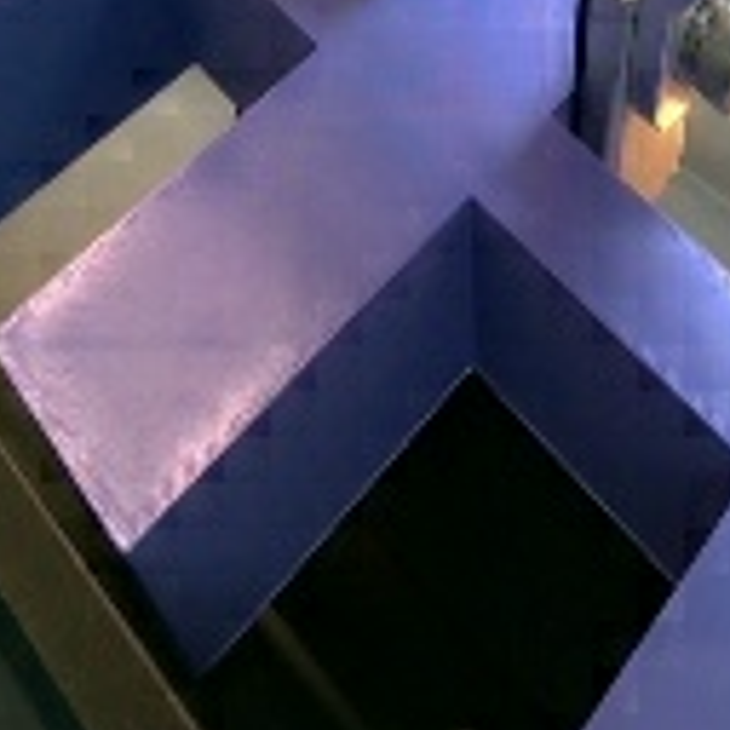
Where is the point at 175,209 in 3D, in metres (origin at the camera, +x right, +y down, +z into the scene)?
(-0.023, -0.015, 0.116)

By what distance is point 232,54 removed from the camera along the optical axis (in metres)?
0.15

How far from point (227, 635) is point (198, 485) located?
25 mm

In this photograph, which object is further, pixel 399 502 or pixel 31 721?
pixel 399 502

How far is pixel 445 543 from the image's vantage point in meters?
0.16

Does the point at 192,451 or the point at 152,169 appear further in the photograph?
the point at 152,169

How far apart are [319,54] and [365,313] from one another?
0.03 meters

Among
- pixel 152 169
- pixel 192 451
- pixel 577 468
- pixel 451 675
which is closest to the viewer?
pixel 192 451

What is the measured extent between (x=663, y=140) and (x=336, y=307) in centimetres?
5.9

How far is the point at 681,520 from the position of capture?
110 mm

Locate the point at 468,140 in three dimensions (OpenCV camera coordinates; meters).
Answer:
(0.014, -0.022, 0.117)

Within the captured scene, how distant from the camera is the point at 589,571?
144 millimetres

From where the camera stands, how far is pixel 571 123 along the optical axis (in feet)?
0.40

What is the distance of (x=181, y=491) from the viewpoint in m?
0.10

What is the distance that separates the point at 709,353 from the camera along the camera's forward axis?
101 mm

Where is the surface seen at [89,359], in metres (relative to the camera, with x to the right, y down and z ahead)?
(-0.031, -0.001, 0.108)

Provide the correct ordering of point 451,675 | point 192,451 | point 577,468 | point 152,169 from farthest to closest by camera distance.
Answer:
point 152,169
point 451,675
point 577,468
point 192,451

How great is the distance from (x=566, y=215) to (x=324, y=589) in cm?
6.7

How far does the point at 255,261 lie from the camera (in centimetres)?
11.2

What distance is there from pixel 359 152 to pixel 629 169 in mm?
41

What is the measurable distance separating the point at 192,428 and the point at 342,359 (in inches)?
0.73

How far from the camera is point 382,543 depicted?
16.6 cm
